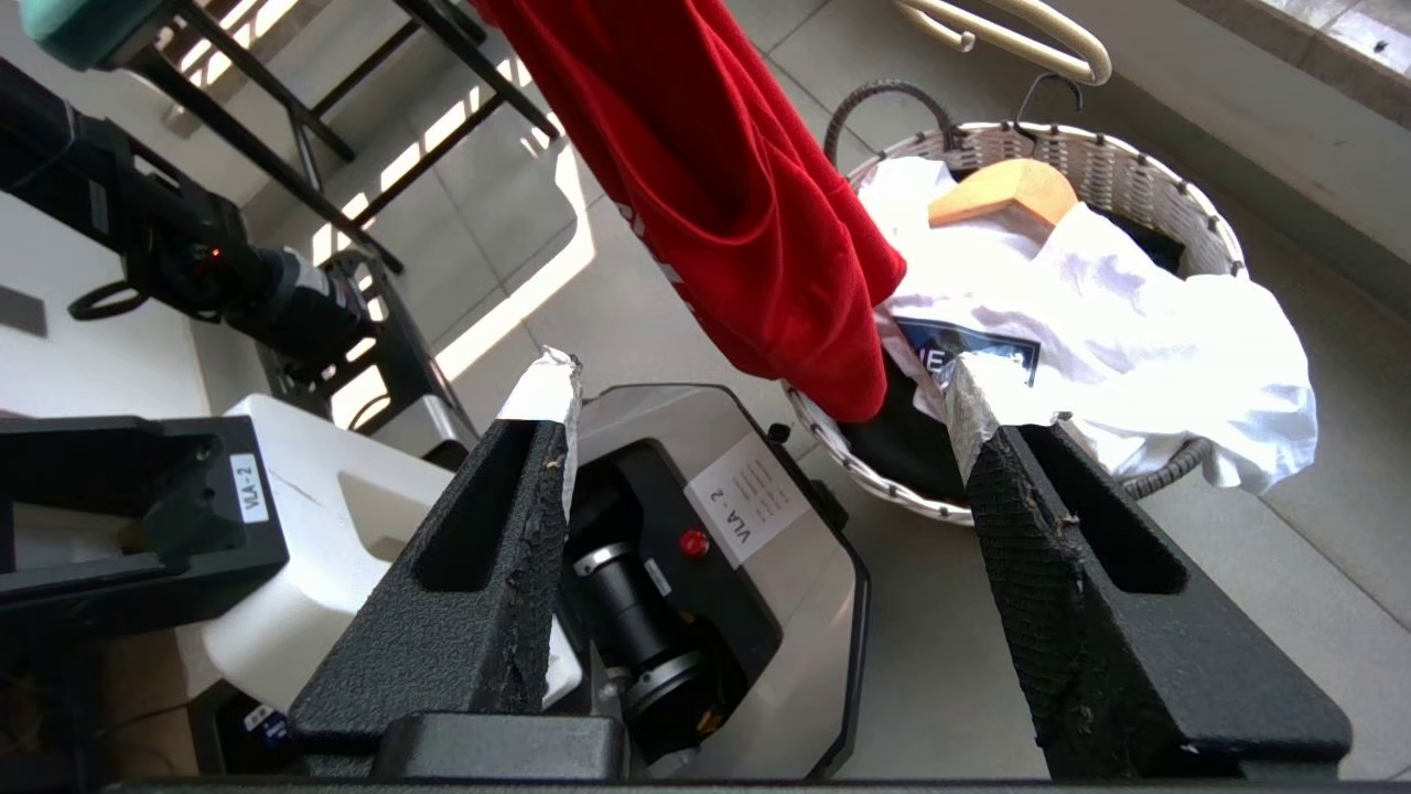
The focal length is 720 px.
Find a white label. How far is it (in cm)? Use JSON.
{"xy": [746, 497], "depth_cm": 72.4}
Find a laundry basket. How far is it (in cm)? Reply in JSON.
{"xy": [1124, 180], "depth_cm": 61.2}
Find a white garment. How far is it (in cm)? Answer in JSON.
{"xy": [1159, 354], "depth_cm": 51.8}
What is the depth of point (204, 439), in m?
0.350
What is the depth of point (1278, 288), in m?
0.838
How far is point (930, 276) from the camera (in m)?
0.617
